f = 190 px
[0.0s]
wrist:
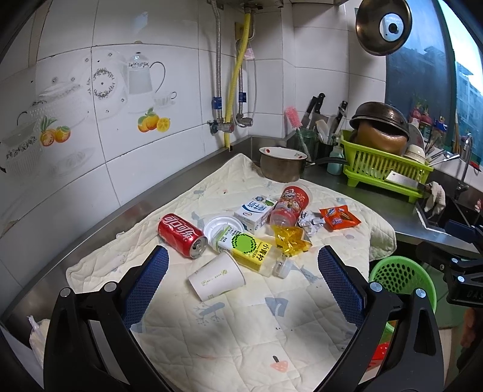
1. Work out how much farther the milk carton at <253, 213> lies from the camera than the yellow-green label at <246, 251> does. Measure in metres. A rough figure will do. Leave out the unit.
0.11
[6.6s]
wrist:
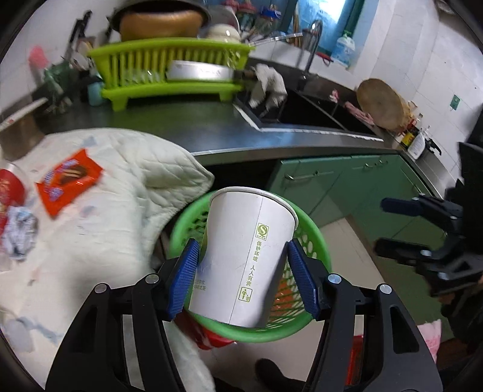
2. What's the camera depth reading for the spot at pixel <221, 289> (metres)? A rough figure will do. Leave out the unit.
0.09
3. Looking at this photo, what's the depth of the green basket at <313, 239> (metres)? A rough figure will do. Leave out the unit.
0.33
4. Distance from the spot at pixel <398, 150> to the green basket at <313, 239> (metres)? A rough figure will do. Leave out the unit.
0.98
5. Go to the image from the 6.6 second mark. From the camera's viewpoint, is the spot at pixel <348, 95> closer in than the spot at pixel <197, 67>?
nope
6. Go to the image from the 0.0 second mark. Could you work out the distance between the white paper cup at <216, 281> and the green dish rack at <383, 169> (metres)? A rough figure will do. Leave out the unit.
0.68
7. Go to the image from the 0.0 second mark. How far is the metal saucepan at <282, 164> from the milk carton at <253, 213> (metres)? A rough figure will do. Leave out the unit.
0.26
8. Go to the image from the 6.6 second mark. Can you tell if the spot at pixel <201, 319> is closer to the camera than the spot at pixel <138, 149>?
yep
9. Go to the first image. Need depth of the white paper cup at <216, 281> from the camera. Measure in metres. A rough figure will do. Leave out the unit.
0.28
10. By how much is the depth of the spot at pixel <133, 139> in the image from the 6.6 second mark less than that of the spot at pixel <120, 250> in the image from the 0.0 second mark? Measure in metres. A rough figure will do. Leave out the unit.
0.04
